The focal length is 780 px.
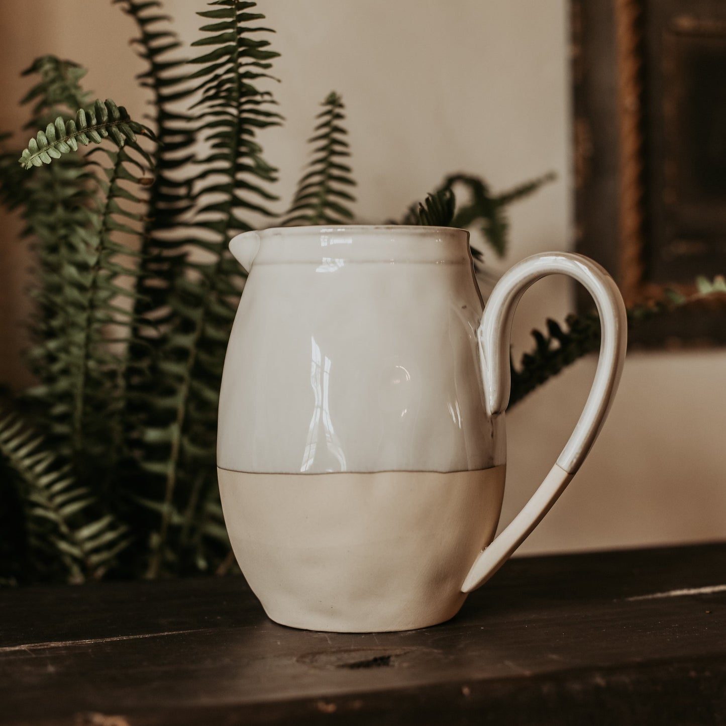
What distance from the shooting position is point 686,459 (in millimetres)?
1026

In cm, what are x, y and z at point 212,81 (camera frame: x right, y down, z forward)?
(-11, -21, 58)

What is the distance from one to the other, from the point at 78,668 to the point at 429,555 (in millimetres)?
207

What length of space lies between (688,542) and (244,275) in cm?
68

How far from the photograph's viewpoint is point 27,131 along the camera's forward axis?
791 millimetres

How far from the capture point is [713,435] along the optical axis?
1.03m

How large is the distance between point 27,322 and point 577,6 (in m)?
0.73

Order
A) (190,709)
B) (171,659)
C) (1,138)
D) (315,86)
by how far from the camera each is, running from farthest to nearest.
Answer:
(315,86) → (1,138) → (171,659) → (190,709)

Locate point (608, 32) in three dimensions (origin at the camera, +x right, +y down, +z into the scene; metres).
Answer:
(0.30, -0.40, 0.95)

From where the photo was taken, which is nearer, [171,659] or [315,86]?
[171,659]

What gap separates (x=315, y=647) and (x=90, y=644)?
14 centimetres

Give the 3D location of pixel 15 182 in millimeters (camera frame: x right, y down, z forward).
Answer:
(-308, -160, 695)

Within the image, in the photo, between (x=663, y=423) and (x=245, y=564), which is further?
(x=663, y=423)

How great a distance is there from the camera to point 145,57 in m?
0.66

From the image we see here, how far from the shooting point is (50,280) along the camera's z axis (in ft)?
2.33

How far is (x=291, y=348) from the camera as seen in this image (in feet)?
1.53

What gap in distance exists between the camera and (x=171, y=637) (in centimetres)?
49

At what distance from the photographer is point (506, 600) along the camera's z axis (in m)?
0.58

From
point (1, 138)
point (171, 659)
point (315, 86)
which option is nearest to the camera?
point (171, 659)

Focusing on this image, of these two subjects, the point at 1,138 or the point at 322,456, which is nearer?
the point at 322,456

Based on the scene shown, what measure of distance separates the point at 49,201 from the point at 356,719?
1.73 feet

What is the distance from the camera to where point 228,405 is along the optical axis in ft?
1.62

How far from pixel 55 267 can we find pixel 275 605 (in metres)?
0.40
